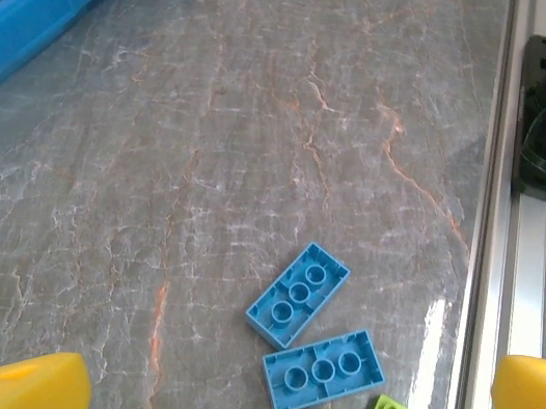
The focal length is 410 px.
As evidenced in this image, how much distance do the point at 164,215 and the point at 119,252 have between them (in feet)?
0.130

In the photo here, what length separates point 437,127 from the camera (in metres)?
0.352

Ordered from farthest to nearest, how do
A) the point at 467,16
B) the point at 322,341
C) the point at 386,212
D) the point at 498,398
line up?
1. the point at 467,16
2. the point at 386,212
3. the point at 322,341
4. the point at 498,398

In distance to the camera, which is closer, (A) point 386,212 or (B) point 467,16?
(A) point 386,212

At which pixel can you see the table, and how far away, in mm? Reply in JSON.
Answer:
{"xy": [217, 128], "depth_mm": 338}

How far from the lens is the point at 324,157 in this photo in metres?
0.329

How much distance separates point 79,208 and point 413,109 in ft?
0.933

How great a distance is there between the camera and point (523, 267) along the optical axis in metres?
0.287

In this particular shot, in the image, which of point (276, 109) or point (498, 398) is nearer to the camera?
point (498, 398)

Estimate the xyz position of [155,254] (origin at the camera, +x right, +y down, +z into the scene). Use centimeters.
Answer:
(-8.0, 3.4, 27.8)

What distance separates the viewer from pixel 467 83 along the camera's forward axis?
0.383 meters

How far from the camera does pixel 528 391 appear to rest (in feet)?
0.256

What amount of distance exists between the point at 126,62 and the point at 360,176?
0.757ft

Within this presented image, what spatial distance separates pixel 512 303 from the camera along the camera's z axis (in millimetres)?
273

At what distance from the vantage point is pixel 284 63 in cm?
38.2

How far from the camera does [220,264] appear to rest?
0.277 metres

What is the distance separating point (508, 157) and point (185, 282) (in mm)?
280

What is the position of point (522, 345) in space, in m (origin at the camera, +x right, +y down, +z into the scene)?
(0.164, 0.092, 0.258)
